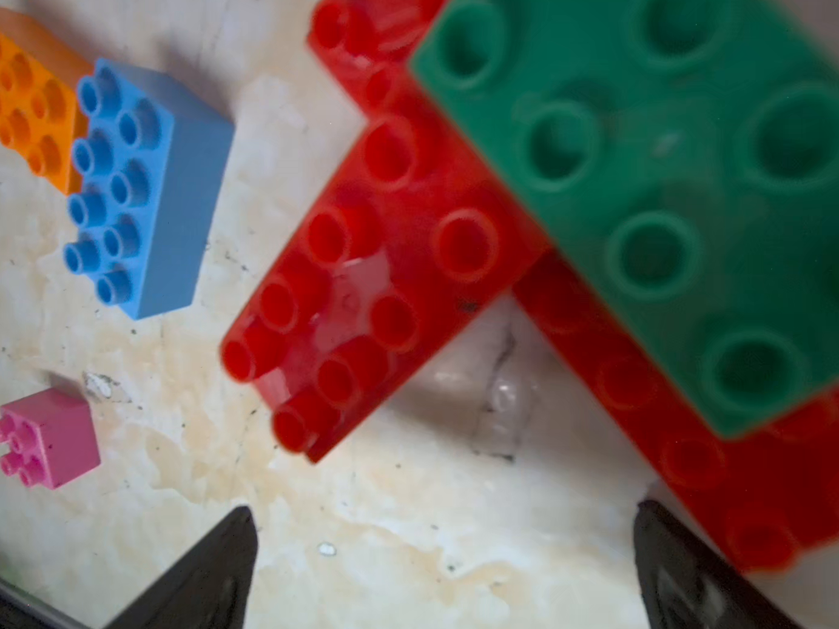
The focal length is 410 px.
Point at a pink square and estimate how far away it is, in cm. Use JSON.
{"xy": [43, 425], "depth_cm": 17.6}
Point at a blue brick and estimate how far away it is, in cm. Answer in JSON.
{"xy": [148, 158], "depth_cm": 11.2}
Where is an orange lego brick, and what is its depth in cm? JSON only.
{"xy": [15, 71], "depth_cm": 12.4}
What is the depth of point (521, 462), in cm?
10.9
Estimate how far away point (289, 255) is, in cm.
7.7
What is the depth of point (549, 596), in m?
0.114
